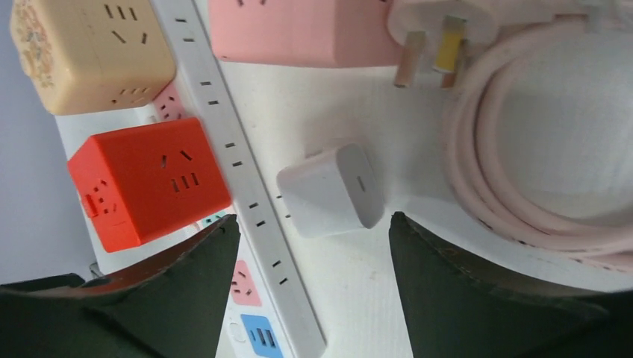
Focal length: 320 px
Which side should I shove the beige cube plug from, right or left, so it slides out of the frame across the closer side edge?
right
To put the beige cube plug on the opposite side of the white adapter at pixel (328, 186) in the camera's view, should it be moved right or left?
right
